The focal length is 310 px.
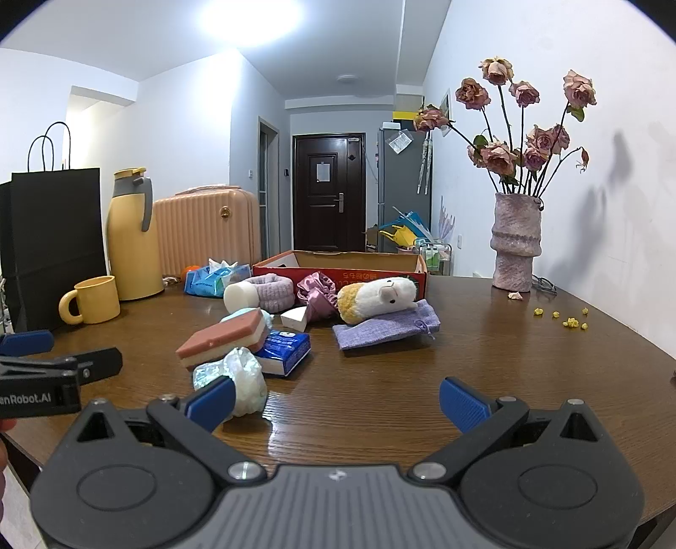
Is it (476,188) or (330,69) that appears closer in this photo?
(476,188)

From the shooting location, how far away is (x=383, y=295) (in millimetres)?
402

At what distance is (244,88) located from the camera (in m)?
2.74

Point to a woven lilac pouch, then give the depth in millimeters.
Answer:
(387, 325), 408 millimeters

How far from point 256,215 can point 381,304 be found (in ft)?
1.88

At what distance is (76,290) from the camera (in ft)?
1.48

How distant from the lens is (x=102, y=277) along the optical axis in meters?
0.54

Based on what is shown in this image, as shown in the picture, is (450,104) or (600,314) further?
(450,104)

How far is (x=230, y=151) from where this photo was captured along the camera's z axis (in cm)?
270.0

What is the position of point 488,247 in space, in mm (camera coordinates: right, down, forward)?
(753, -289, 1443)

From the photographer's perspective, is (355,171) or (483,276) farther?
(355,171)

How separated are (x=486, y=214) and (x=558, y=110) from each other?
851mm

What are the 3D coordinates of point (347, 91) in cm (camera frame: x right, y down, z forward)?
(11.6, -310.9, 380.8)

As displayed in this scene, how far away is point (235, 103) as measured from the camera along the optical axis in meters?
2.60

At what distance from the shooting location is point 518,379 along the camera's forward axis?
0.32 meters

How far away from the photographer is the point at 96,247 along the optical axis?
1.819 feet

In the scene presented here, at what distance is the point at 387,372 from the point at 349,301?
12.7 centimetres

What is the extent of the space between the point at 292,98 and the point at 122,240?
465.4 cm

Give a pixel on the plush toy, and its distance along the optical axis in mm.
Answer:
(380, 297), 407 mm
